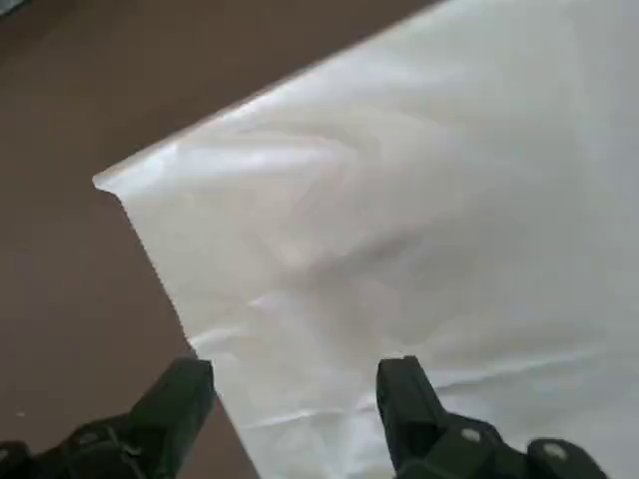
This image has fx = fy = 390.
**Quick check: how far is the surface at (240, 213) from the surface at (388, 279)?
1. 353 mm
2. 166 mm
3. 751 mm
4. 1599 mm**
2

**Looking at this photo, what's the depth of the surface at (240, 213)?
1. 816 mm
2. 398 mm**
2

**In this picture, how far from the camera is the surface at (388, 279)?
1. 149 mm
2. 623 mm
3. 240 mm
4. 387 mm**
4

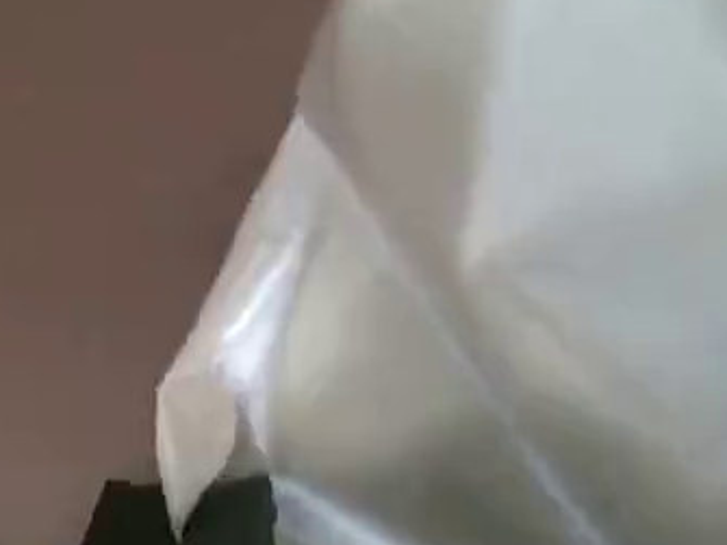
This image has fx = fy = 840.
**Quick check: how far is the surface at (617, 374) from the surface at (697, 29)?
1. 36 mm
2. 23 mm
3. 56 mm**
3

**Looking at this photo, what's the depth of the surface at (200, 383)?
1. 153 mm
2. 280 mm
3. 84 mm**
1

**In this picture, how far from the camera is the surface at (539, 207)?
1. 94 mm
2. 142 mm**
2

